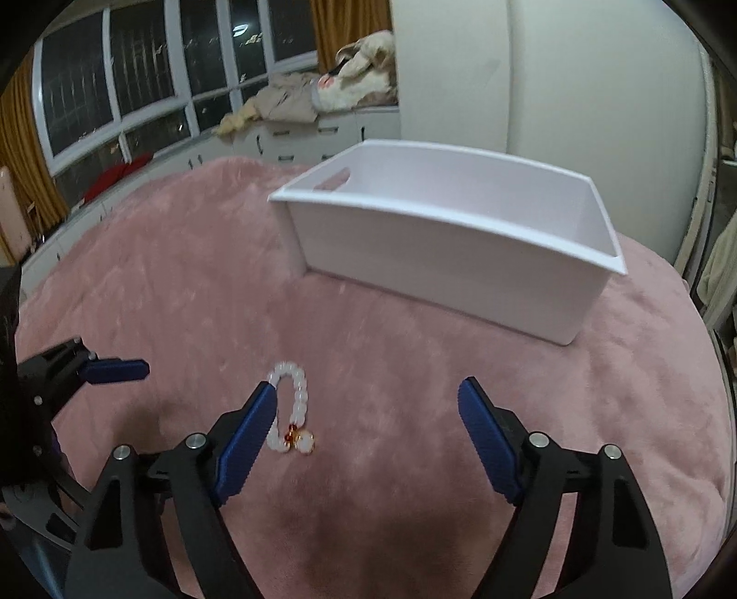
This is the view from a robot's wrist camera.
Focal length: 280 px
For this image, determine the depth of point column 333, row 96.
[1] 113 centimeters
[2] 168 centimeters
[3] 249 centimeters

1

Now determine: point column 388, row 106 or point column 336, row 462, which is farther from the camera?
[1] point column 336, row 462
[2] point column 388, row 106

2

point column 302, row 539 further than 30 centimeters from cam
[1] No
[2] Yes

1

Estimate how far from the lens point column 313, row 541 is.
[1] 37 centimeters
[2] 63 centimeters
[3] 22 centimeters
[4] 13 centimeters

4

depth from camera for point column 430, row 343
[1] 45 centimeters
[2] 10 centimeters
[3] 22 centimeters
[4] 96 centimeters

3

